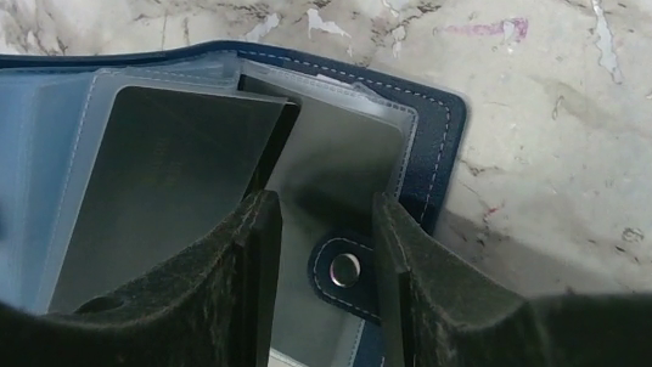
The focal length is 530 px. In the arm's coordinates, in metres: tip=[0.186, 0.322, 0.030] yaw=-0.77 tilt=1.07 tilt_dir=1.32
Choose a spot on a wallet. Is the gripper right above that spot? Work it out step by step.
Wallet: pixel (106, 151)
Where the gripper would land: (352, 199)
Error right in the image ≈ -0.017 m
Error up in the image ≈ 0.017 m
Image right, in the arm's axes = (cos(yaw), sin(yaw)) = (cos(-0.77), sin(-0.77)) = (0.718, -0.696)
Image up, in the arm's axes = (-sin(yaw), cos(yaw)) = (0.696, 0.718)
Move = error right × image right + error up × image up = -0.017 × (0.718, -0.696) + 0.017 × (0.696, 0.718) = (0.000, 0.024) m
Target = tip + move = (0.186, 0.322) + (0.000, 0.024) = (0.186, 0.346) m
Length of the move = √(0.000² + 0.024²) = 0.024 m
Lined up (within 0.02 m)? 0.024 ≥ 0.02, so no
